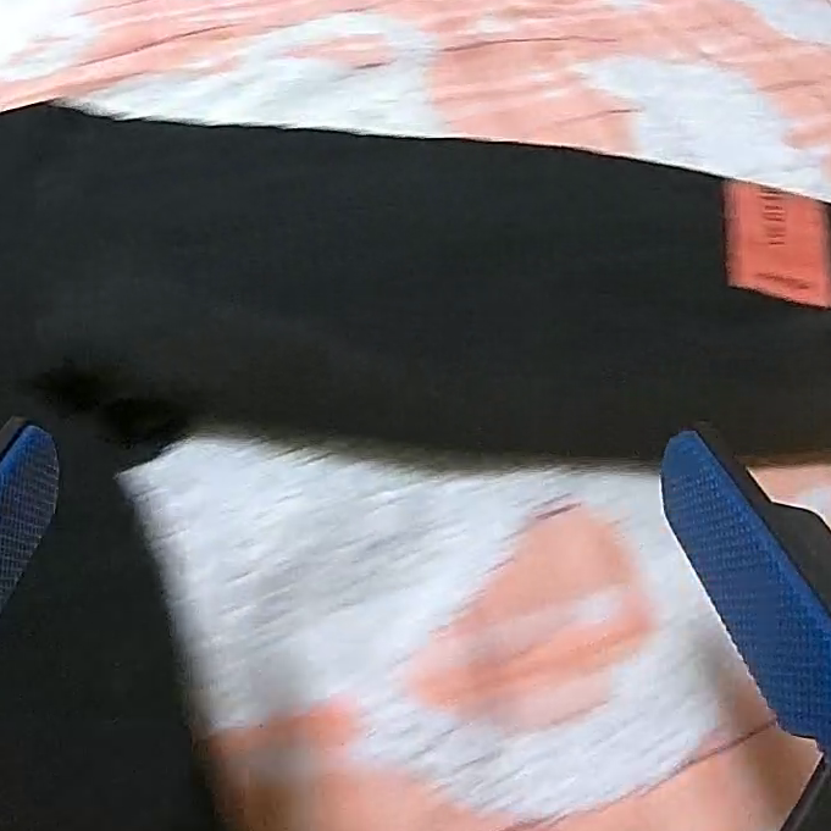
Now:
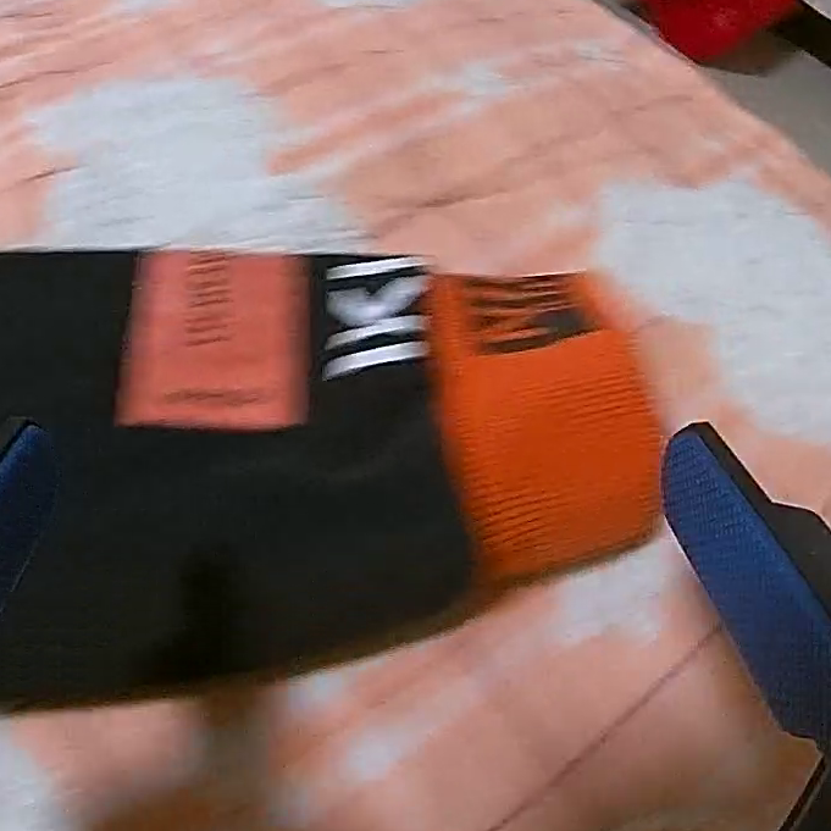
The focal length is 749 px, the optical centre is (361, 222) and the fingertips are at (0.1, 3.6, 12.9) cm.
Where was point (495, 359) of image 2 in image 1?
out of view
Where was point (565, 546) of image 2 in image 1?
out of view
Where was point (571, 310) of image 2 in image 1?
out of view
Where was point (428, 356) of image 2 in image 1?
out of view
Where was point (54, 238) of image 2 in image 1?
[651, 156]
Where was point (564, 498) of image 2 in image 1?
out of view
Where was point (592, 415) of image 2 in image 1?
out of view
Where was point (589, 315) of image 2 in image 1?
out of view
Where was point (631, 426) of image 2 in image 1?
out of view
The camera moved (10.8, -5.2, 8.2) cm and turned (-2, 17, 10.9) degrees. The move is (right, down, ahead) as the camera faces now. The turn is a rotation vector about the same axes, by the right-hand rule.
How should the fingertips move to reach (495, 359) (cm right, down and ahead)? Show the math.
Match in image 1: out of view, so can't triangulate
Depth by eye ≈ 16.9 cm
Right of the camera = (x - centre x) · depth / focal length = (495 - 361) · 16.9 / 749 = 3.0 cm
Down from the camera = (y - centre y) · depth / focal length = (359 - 222) · 16.9 / 749 = 3.1 cm
Offset = (right, down, depth) - fingertips = (3.0, 3.1, 16.9) - (0.1, 3.6, 12.9) = (2.9, -0.5, 4.0) cm
Between the fingers? no
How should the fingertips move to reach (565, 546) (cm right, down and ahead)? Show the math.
Match in image 1: out of view, so can't triangulate
Depth by eye ≈ 14.3 cm
Right of the camera ≈ 4.3 cm
Down from the camera ≈ 6.8 cm
Offset = (right, down, depth) - fingertips = (4.3, 6.8, 14.3) - (0.1, 3.6, 12.9) = (4.2, 3.2, 1.4) cm
Between the fingers? no
